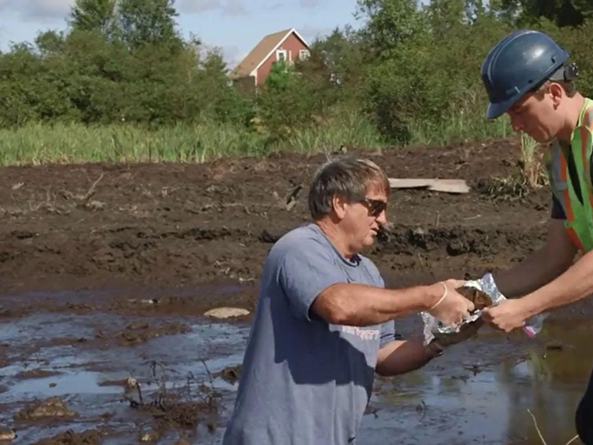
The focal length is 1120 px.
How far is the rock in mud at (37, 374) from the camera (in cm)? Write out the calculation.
Opposite edges: (15, 377), (59, 372)
True size ~ 33.5 cm
Size in the image = sqrt((59 - 15)**2 + (377 - 372)**2) = 44 px
Distance from the camera = focal length * true size / size in the image = 1120 * 33.5 / 44 = 852.7 cm
